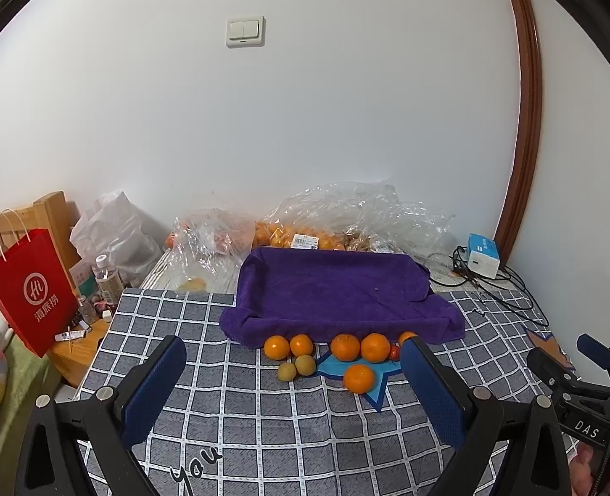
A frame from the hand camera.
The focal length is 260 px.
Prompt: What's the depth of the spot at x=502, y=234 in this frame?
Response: 64.8 cm.

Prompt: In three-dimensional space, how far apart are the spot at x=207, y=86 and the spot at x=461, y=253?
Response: 81.2 cm.

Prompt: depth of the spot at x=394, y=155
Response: 59.2 cm.

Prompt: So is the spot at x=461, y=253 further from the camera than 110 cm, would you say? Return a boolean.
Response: False

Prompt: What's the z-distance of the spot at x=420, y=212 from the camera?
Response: 57.7 cm.

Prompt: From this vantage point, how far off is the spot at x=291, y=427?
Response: 23.6 cm.

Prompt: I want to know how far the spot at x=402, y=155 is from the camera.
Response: 58.9 cm.

